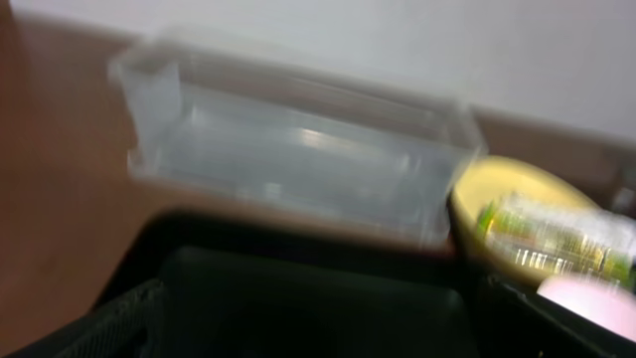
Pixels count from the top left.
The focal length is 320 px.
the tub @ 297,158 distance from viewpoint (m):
0.376
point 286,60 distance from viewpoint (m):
0.565
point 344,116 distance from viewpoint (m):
0.468
